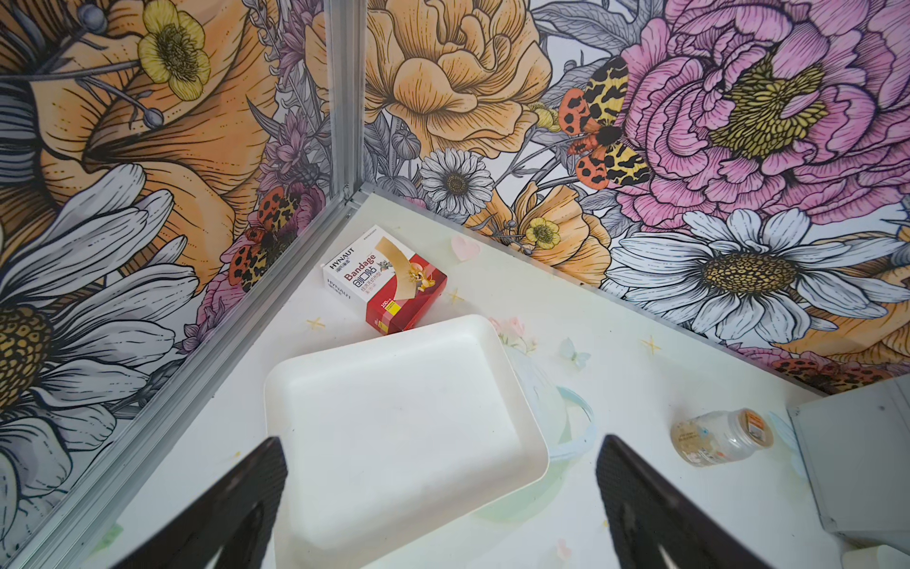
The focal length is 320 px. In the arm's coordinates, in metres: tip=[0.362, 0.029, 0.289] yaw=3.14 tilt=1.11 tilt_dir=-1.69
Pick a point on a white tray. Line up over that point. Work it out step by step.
White tray: pixel (394, 418)
Where the gripper would land: (386, 502)
Error right in the picture ≈ 0.001 m
Error up in the picture ≈ 0.075 m
Picture right, in the arm's axes = (cos(yaw), sin(yaw)) = (cos(3.14), sin(3.14)) = (-1.000, 0.002)
Picture up, in the arm's axes = (-sin(yaw), cos(yaw)) = (-0.002, -1.000)
Move = error right · picture right + error up · picture up = 0.001 · (-1.000, 0.002) + 0.075 · (-0.002, -1.000) = (-0.001, -0.075) m
Target = tip + move = (0.362, 0.029) + (-0.001, -0.075) = (0.361, -0.046) m
Distance to move = √((-0.001)² + (-0.075)²) = 0.075 m
Already lined up (within 0.02 m)? 0.075 ≥ 0.02, so no
